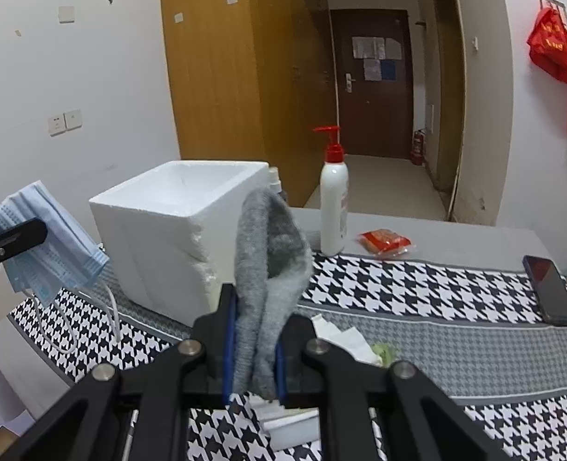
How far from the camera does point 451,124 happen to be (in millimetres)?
2229

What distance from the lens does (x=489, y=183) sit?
123.7 cm

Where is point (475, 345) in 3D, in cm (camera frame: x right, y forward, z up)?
(23.3, 26.3, -13.8)

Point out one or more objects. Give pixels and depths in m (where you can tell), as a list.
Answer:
- white pump bottle [333,209]: 0.416 m
- black phone [550,295]
- grey sock [268,256]
- box [178,237]: 0.254 m
- mask [63,249]: 0.156 m
- red snack packet [387,242]: 0.437 m

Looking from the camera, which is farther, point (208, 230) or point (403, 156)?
point (403, 156)

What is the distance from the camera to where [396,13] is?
2637 mm

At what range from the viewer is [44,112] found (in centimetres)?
77.9

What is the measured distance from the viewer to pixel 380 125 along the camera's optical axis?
348.9cm

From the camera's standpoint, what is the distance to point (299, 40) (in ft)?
6.174

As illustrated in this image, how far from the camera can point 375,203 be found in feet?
7.924

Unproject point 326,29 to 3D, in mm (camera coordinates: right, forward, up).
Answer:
(584, 2787, 2406)

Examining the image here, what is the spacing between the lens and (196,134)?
5.193 feet

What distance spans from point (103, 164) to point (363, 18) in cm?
352.8

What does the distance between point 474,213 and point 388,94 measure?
2.463m

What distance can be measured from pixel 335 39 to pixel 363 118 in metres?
1.151

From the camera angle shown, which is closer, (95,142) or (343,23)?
(95,142)

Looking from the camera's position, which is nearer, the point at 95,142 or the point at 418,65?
the point at 95,142

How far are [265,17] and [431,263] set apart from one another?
1.569m
